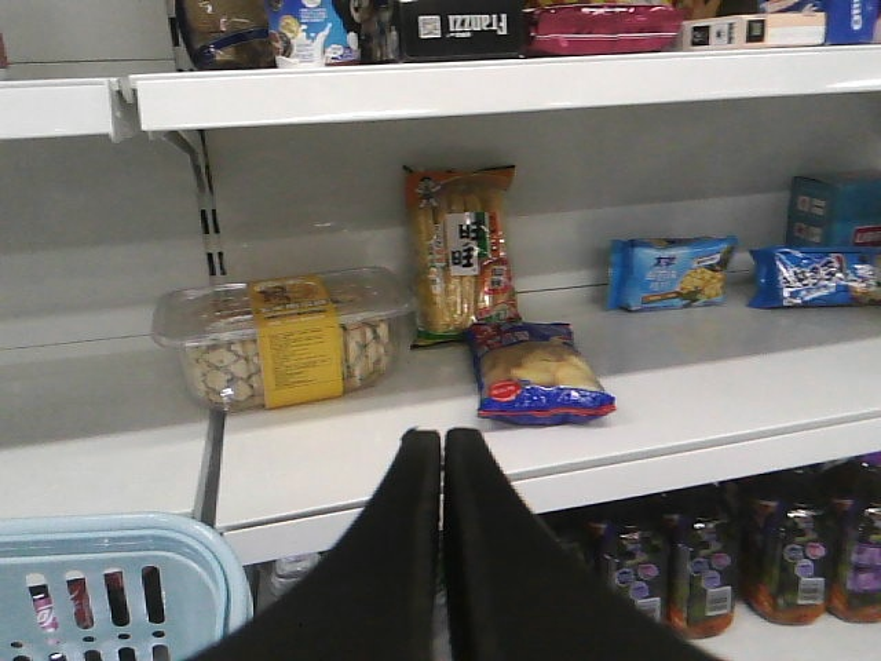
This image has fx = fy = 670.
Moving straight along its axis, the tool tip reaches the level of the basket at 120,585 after 156 mm.
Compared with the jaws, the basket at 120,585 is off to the left.
